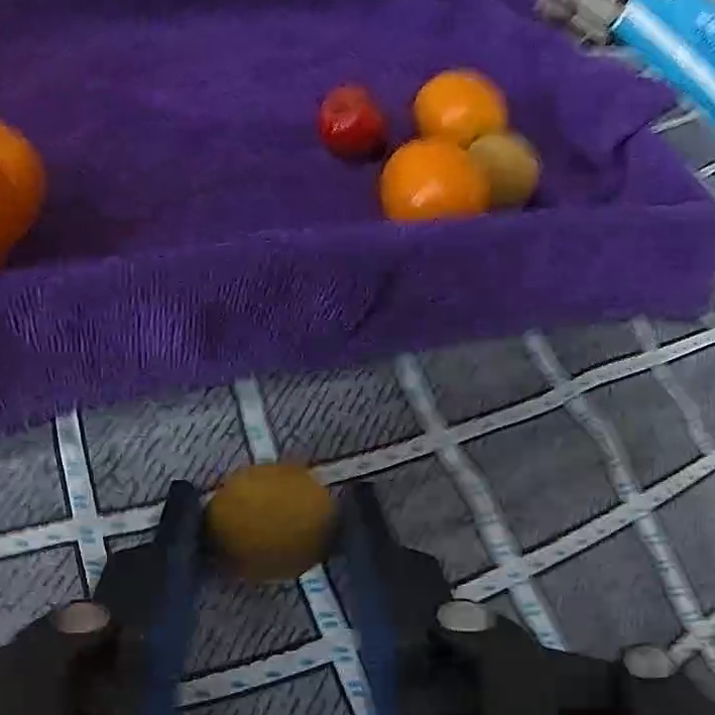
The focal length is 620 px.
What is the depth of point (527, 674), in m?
0.064
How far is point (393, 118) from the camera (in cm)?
22.2
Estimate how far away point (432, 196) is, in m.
0.162
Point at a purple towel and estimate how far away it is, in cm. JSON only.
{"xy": [179, 337], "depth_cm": 13.0}
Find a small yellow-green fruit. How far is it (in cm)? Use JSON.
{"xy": [269, 519], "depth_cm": 10.8}
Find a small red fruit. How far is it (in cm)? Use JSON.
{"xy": [348, 121], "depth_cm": 19.1}
